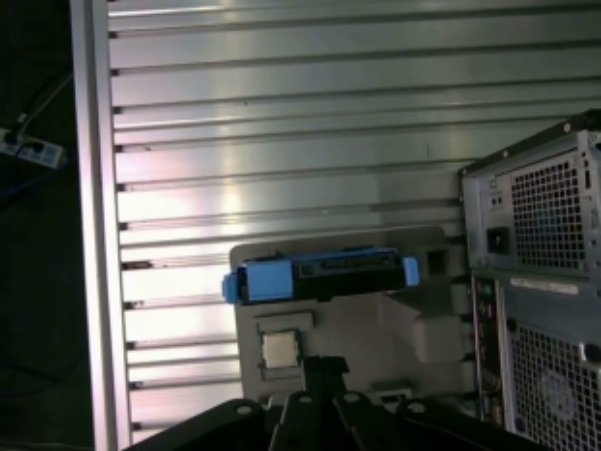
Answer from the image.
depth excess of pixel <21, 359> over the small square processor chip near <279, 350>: 80.7 centimeters.
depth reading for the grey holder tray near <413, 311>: 25.9 centimeters.
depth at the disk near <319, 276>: 22.3 centimeters.
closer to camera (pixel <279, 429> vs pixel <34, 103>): Pixel <279, 429>.
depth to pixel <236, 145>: 38.3 centimeters.
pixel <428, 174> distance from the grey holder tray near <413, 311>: 17.9 centimeters.
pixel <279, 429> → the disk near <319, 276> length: 13.4 centimeters.
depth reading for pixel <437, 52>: 39.5 centimeters.
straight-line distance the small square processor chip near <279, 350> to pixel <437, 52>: 35.0 centimeters.
